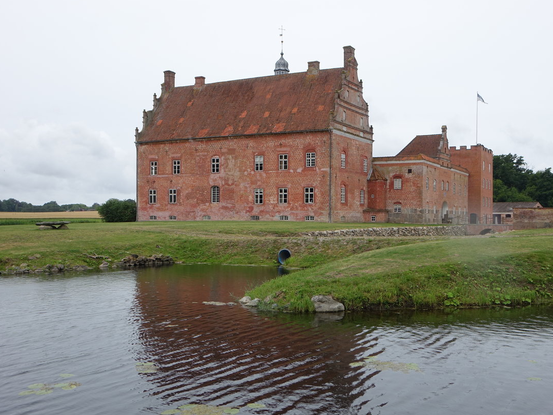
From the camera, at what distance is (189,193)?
54434 mm

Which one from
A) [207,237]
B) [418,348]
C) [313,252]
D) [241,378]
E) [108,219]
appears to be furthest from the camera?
[108,219]

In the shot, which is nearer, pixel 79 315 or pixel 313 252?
pixel 79 315

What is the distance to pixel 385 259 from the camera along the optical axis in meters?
18.9

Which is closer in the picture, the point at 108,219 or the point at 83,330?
the point at 83,330

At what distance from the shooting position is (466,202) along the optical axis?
2625 inches

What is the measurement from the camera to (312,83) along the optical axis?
165ft

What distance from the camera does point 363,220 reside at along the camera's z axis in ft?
170

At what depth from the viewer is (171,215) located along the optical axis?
182 ft

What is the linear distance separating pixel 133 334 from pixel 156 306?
11.6ft

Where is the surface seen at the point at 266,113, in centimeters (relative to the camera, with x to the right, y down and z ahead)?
(-89, -858, 5118)

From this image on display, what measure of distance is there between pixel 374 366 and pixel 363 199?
140 ft

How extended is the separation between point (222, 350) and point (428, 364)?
4.02m

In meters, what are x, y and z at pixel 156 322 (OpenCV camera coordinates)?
(-3.03, 2.89, 14.14)

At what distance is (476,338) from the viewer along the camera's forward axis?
40.2 feet

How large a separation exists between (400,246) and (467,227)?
3075cm

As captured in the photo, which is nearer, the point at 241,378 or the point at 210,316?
the point at 241,378

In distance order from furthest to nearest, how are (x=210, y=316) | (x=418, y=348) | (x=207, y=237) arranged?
(x=207, y=237) → (x=210, y=316) → (x=418, y=348)

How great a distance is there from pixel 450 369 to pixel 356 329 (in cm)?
339

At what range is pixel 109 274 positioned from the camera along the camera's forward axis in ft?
81.1

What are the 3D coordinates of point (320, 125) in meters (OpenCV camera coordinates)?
(3.68, -6.89, 47.24)

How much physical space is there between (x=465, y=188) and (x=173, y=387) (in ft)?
204

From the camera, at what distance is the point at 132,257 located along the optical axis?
28.8 meters
